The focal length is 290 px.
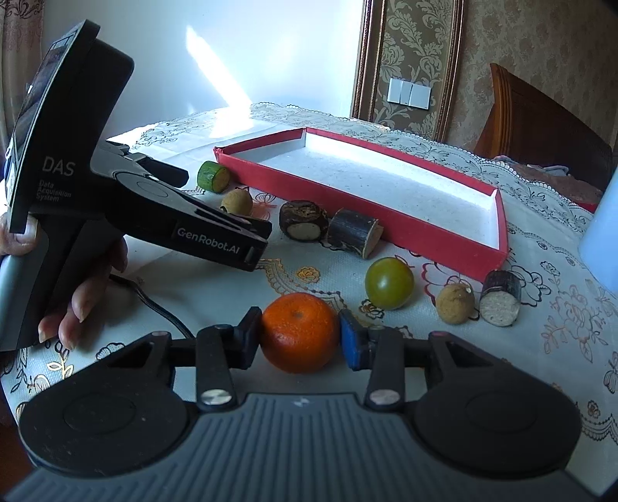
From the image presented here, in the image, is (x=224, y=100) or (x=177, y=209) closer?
(x=177, y=209)

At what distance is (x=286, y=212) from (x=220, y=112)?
1.946ft

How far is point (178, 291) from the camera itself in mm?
183

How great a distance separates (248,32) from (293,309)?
1005 millimetres

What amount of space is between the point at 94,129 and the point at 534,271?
1.213 feet

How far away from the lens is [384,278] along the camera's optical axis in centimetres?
17.9

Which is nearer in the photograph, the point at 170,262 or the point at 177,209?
the point at 177,209

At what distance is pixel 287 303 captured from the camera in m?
0.132

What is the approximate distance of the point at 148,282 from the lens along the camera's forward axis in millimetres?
185

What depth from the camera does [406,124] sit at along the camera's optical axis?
0.972 metres

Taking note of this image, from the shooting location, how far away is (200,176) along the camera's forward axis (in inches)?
11.75

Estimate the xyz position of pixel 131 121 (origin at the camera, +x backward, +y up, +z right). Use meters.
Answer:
(-0.880, 0.468, -0.639)

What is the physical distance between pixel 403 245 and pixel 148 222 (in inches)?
8.08

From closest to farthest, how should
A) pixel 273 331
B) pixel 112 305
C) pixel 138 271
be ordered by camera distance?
pixel 273 331 → pixel 112 305 → pixel 138 271

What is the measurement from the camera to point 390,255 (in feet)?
0.787

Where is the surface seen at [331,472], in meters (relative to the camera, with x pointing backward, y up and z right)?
(-0.036, -0.037, 0.005)

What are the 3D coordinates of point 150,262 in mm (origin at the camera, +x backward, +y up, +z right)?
(-203, -13, -117)

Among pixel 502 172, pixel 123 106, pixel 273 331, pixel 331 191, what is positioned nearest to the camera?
pixel 273 331

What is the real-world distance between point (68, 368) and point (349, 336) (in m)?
0.159

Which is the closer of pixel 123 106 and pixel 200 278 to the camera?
pixel 200 278

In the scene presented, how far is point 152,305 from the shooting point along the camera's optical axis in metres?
0.159

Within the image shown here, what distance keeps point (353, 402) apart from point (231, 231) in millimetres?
111

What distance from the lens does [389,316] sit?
0.186 meters
